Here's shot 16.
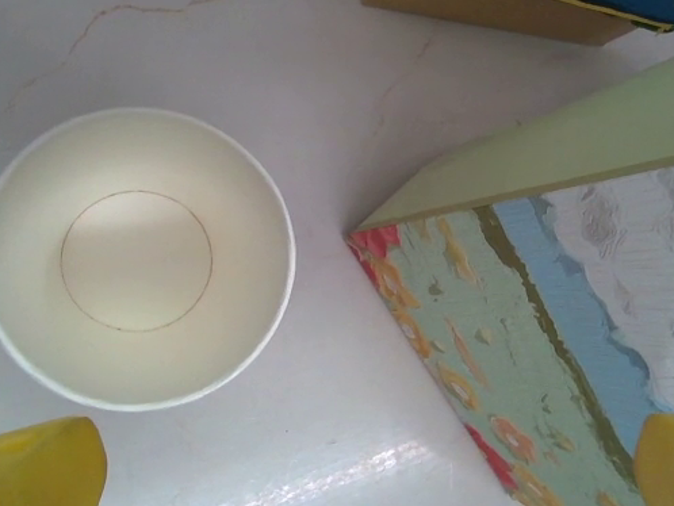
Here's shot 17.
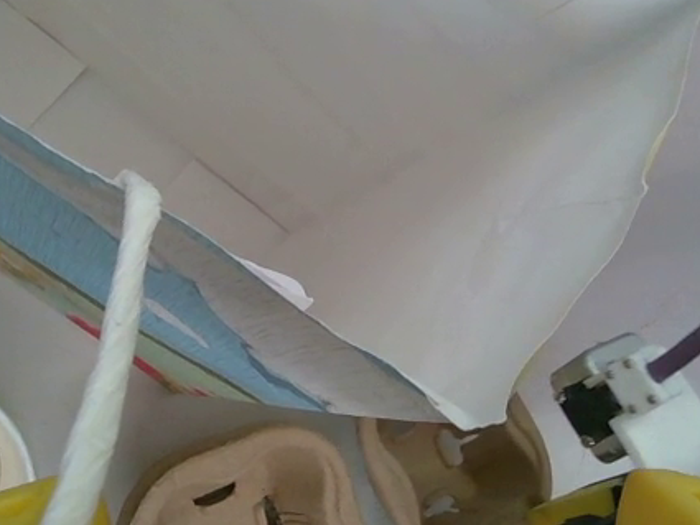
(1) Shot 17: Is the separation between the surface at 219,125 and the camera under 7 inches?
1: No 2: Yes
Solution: 1
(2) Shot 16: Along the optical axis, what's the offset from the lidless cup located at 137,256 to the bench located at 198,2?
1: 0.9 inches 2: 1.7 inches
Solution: 2
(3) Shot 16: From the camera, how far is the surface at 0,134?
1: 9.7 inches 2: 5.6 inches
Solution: 1
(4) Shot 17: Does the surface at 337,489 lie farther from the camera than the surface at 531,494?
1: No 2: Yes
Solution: 1
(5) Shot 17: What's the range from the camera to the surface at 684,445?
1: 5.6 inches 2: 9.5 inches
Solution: 2
